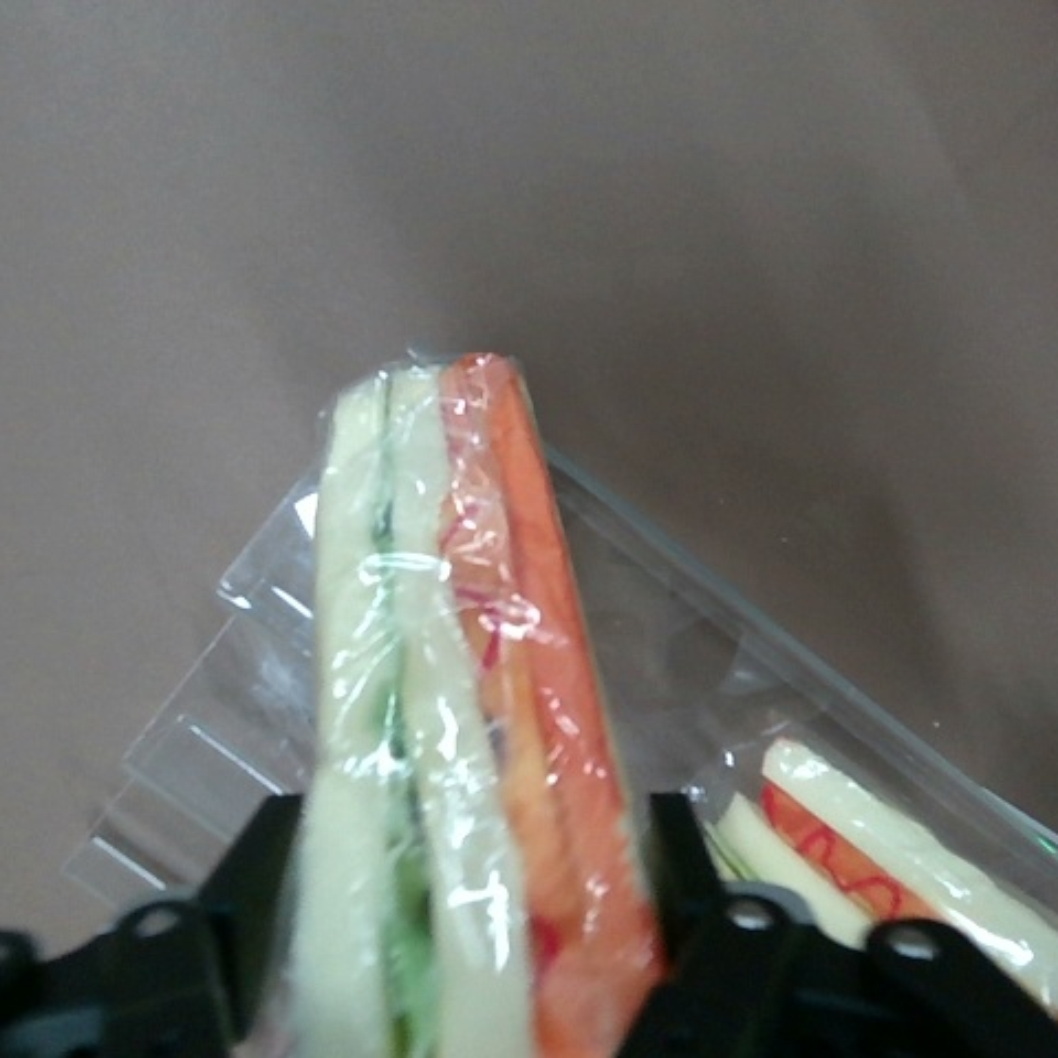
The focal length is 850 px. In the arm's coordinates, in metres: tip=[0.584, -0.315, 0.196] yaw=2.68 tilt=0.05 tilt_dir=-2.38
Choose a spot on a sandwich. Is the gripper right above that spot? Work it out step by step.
Sandwich: at (461, 750)
Where the gripper would land: (483, 821)
Gap right in the image ~ -0.002 m
Gap up in the image ~ 0.021 m
Image right, in the arm's axes = (cos(yaw), sin(yaw)) = (cos(2.68), sin(2.68)) = (-0.895, 0.445)
Image up, in the arm's axes = (-sin(yaw), cos(yaw)) = (-0.445, -0.895)
Move = gap right * image right + gap up * image up = -0.002 * (-0.895, 0.445) + 0.021 * (-0.445, -0.895) = (-0.008, -0.020) m
New position = tip + move = (0.584, -0.315) + (-0.008, -0.020) = (0.576, -0.335) m
Distance to move = sqrt((-0.008)**2 + (-0.020)**2) = 0.022 m
Lined up (within 0.02 m)? 0.022 >= 0.02, so no
